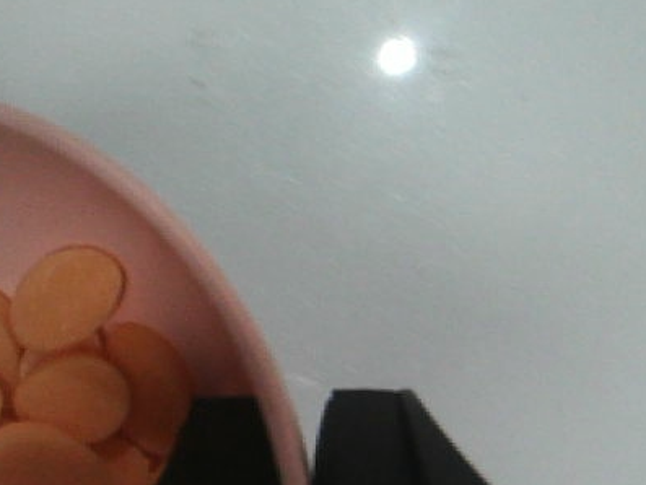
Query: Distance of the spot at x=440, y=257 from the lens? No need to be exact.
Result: The spot at x=440, y=257 sits 28 centimeters from the camera.
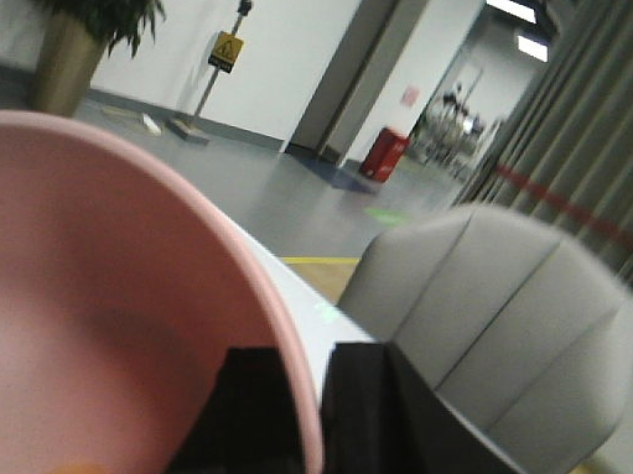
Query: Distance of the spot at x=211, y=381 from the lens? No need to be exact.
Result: The spot at x=211, y=381 sits 15 centimeters from the camera.
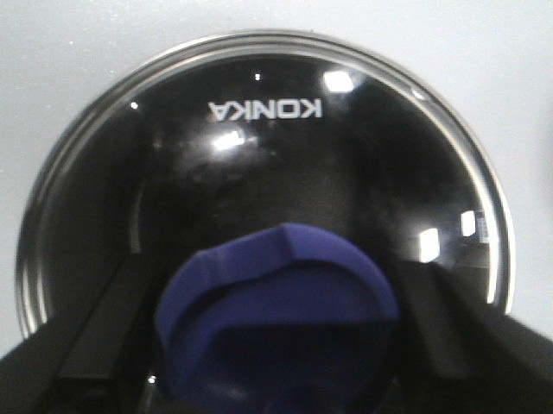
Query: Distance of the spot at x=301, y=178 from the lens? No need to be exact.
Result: The spot at x=301, y=178 sits 15 centimeters from the camera.
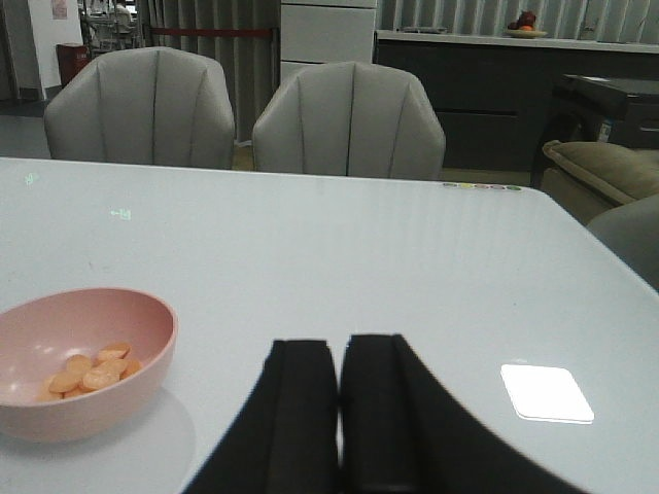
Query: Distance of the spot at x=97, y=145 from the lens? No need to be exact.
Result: The spot at x=97, y=145 sits 135 centimeters from the camera.
